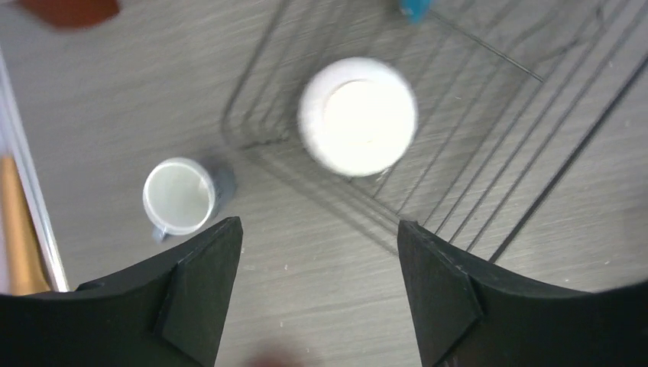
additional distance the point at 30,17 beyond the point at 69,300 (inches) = 13.6
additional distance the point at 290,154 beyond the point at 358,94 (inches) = 3.9
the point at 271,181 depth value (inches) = 15.1
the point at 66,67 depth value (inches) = 15.7
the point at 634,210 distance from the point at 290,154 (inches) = 14.8
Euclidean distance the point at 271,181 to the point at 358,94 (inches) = 6.2
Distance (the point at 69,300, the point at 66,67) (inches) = 18.6
